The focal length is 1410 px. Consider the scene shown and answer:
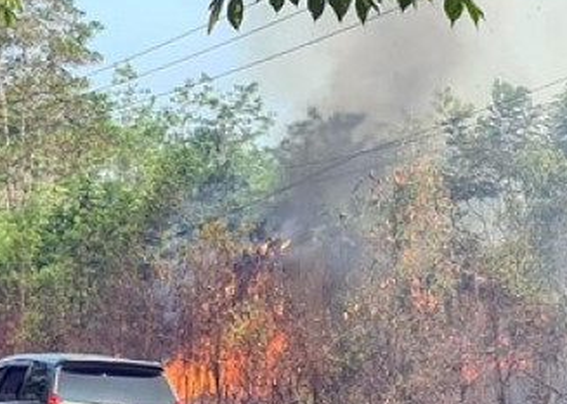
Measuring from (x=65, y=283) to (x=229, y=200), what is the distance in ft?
15.0

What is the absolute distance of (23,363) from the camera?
1550cm

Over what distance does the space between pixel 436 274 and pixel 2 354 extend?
548 inches

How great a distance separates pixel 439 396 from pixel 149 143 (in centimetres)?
2624

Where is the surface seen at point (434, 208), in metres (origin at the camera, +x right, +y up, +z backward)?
(2.70, -0.13, -25.49)

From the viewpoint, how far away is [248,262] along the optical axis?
25.0 m

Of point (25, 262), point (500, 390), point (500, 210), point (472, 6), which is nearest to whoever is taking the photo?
point (472, 6)

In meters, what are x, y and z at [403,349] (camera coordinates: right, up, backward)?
(1.90, -2.35, -22.48)

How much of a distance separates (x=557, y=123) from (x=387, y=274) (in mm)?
25019

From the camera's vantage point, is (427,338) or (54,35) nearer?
(427,338)

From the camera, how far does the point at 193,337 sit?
25.6m

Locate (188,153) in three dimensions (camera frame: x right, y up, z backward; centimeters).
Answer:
(-199, 101, -2940)

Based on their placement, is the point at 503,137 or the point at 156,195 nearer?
the point at 156,195

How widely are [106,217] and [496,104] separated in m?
11.1

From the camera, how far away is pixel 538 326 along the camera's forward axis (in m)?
21.7

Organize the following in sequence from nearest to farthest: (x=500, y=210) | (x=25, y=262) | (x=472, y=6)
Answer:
(x=472, y=6), (x=500, y=210), (x=25, y=262)

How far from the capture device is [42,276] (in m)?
32.2

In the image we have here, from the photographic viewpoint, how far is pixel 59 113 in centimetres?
4295

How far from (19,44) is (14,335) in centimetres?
1172

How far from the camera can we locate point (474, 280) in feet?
75.3

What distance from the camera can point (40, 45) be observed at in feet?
138

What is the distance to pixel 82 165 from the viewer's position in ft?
146

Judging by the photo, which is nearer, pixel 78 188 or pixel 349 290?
pixel 349 290
